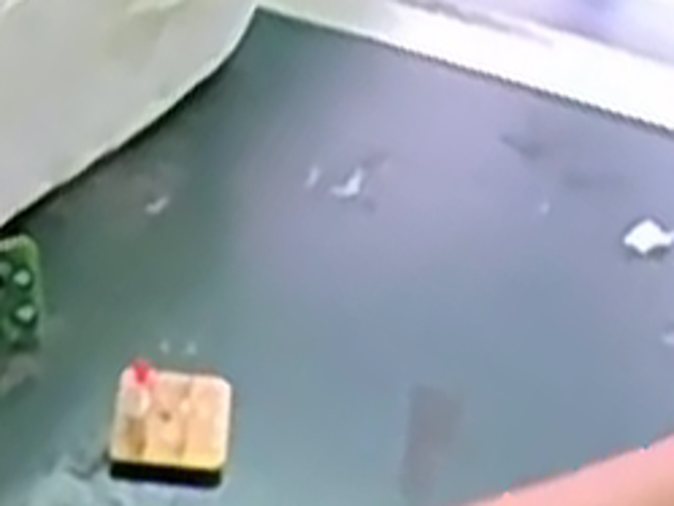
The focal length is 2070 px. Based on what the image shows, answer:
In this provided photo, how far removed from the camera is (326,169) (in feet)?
1.781

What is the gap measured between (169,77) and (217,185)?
3.1 cm

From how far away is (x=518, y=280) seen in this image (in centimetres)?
51.2

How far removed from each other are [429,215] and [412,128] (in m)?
0.042

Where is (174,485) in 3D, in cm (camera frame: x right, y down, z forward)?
(-3.4, 4.9, 43.5)

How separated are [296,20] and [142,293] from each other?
0.136 m

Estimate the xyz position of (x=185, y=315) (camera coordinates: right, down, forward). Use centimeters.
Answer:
(-3.6, 1.5, 48.8)

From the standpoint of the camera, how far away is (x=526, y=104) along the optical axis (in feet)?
1.906

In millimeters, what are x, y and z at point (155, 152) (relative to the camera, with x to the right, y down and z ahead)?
(-47, -26, 535)

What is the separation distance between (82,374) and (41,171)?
56mm

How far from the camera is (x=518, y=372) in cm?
48.4

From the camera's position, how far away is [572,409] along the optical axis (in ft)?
1.562

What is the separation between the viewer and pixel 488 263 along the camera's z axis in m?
0.514

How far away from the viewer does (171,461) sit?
43.2cm

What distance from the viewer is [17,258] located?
0.459 meters

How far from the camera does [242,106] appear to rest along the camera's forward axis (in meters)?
0.560
